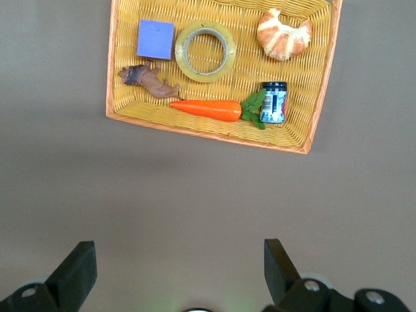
1. please estimate depth for the tray located at [112, 49]
A rough figure will do.
approximately 51 centimeters
2. Is moving up or moving down in the wrist cam view what aims the gripper at the tray located at [112, 49]?
up
3. sideways offset the tray located at [112, 49] vs gripper
A rough figure will do.
left 14 centimeters
